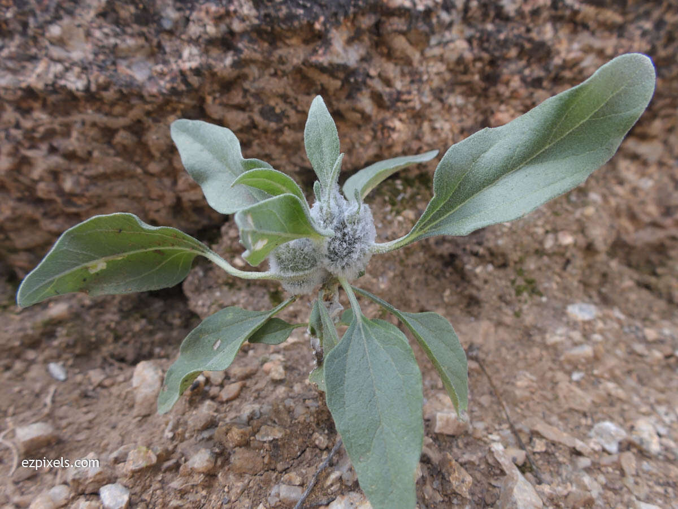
> Relative to the camera, is the silvery green leaf at (535,152) farther off than point (25,384)? (yes/no)
no
> Need depth of the white stone at (146,387) from the camera. [millimeters] No need to be exact.
136
> dist the silvery green leaf at (535,152) to the white stone at (146,387)? [millimeters] No need to be exact.
114
> what is distance of point (655,315) to the camera
[millimeters] No need to be exact.
181
> Tell me the distance from the viewpoint to point (622,17). [millimeters] No need to be exact.
174
> Estimate how far from the lens point (603,34) is. [millimeters] No need to be exact.
173
> Point (655,315) is how far from point (603,34)? [millimeters] No need to be exact.
101
